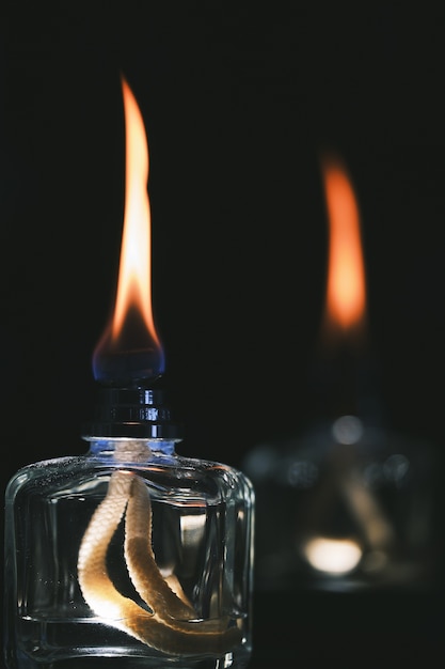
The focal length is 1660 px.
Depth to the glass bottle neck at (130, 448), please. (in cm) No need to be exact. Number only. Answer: 46
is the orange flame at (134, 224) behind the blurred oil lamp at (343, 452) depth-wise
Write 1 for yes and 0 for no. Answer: 0
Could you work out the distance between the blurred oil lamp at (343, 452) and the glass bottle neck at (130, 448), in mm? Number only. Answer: 266
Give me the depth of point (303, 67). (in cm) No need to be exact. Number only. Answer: 76
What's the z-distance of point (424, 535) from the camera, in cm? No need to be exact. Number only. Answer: 71
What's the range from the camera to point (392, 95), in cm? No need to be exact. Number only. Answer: 78
